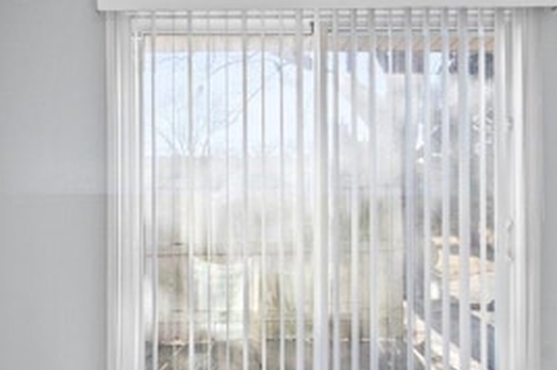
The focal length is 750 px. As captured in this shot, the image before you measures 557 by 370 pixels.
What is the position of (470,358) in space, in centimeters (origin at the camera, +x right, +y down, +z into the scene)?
(90, 81, 348)

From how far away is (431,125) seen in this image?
3.50 m

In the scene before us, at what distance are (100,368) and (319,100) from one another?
1.62m

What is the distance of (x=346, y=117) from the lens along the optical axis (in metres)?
3.51

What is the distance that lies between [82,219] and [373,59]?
1.56 meters

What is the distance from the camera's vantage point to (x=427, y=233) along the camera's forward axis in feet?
11.4

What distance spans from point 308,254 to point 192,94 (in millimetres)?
929

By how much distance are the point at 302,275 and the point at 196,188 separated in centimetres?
64

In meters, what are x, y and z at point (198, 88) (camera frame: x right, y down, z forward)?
(-0.37, -0.45, 3.49)

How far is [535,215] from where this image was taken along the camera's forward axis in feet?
11.4

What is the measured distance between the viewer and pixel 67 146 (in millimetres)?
3505

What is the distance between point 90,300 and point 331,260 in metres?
1.15

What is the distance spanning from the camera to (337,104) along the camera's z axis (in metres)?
3.52

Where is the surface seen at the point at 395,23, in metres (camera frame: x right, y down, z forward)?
(0.55, -0.75, 3.52)

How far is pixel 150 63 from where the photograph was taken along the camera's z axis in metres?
3.51

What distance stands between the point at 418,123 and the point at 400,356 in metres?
1.09

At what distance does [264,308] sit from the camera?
3.49 m

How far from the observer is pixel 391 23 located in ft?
11.5
